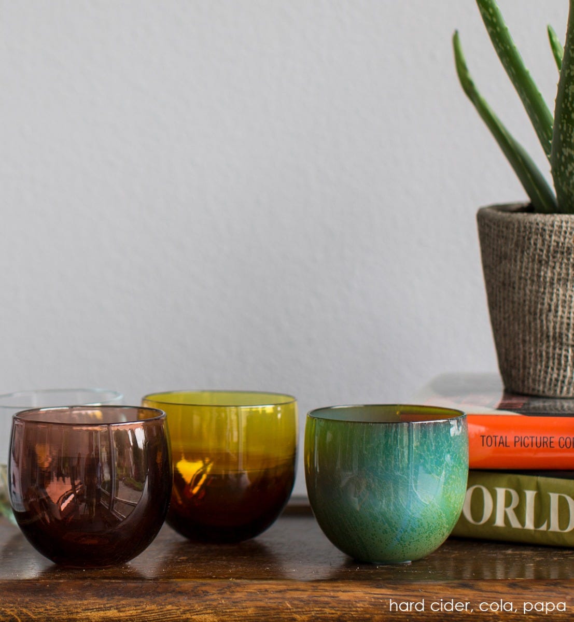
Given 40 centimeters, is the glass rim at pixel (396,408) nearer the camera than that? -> No.
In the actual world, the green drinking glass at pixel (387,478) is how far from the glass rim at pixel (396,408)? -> Approx. 72 millimeters.
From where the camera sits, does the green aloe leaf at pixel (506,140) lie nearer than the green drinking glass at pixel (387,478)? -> No.
